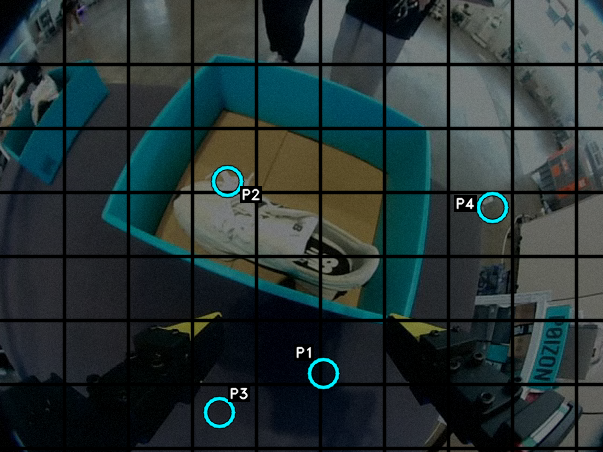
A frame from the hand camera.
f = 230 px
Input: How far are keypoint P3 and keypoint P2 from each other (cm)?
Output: 36.4 cm.
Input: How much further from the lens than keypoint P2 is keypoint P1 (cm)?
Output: 4.9 cm.
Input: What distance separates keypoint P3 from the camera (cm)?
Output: 26.3 cm.
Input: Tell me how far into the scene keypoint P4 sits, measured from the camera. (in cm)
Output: 158.2 cm.
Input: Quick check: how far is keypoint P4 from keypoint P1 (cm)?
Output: 221.8 cm.
